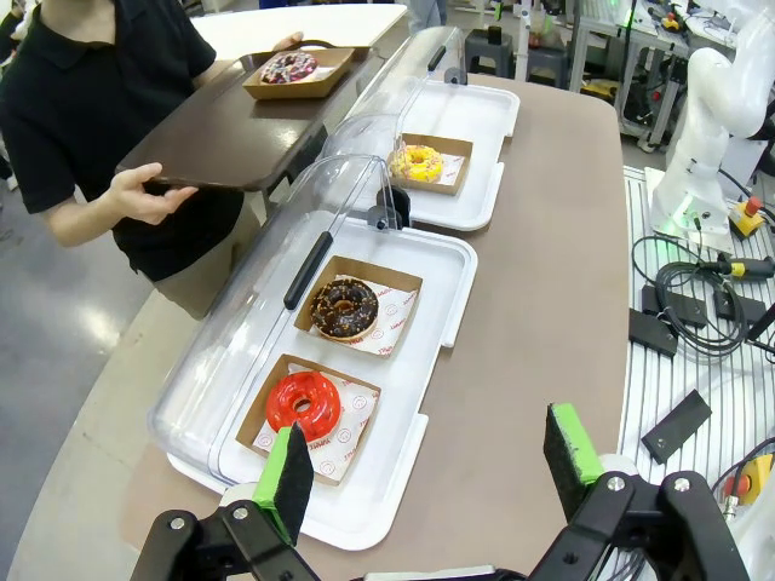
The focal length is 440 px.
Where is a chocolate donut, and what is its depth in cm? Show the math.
Position in the image: (345, 305)
Edges: (311, 309), (377, 309)
Size in the image = 377 - 311 = 66 px
Actual size: about 8.9 cm
Distance from the camera = focal length * actual size / size in the image = 440 * 8.9 / 66 = 59.3 cm
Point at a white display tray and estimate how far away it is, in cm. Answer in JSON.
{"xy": [351, 515], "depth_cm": 45.5}
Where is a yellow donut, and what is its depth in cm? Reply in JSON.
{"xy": [415, 162], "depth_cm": 76.4}
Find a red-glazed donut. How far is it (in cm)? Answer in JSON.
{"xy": [305, 387], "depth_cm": 52.3}
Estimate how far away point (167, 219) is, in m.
0.713
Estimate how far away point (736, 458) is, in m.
0.567
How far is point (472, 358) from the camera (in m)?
0.571
